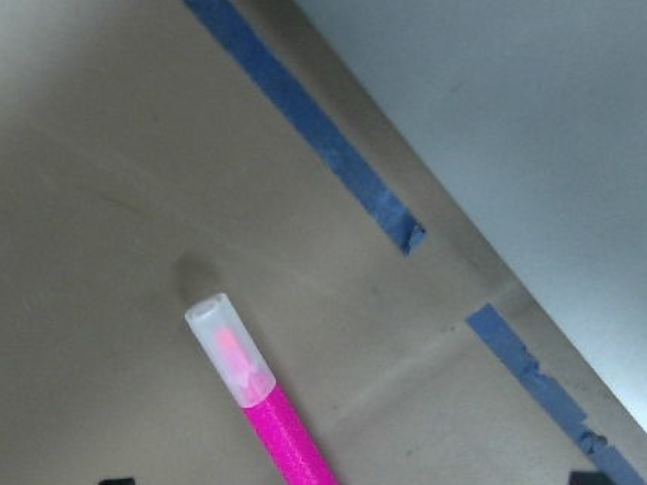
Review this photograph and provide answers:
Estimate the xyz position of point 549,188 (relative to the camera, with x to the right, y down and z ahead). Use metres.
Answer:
(0.069, -0.016, 0.217)

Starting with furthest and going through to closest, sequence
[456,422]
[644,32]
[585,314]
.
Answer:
1. [456,422]
2. [585,314]
3. [644,32]

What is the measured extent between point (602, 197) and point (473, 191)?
40mm

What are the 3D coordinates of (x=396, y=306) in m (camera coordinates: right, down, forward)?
(0.024, 0.022, 0.238)

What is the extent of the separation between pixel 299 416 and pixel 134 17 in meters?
0.14

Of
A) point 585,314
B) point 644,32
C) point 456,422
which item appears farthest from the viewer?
point 456,422

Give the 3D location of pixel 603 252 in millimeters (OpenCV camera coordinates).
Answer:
(88, 3, 226)

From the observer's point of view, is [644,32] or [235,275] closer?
[644,32]

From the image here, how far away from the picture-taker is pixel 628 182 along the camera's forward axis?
218 mm

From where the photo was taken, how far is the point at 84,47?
0.21 meters

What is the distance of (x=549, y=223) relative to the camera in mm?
221

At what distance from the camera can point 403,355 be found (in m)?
0.24

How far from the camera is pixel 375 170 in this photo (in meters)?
0.22

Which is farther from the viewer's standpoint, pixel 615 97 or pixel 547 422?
pixel 547 422

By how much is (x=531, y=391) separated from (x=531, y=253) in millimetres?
57

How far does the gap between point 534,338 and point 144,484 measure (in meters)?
0.15

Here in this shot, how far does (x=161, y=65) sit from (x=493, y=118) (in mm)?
100

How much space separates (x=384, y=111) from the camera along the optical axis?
0.21 m

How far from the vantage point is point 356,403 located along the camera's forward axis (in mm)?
250

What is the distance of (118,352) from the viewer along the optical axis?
0.24 m

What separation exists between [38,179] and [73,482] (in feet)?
0.38

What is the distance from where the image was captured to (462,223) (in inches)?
9.02
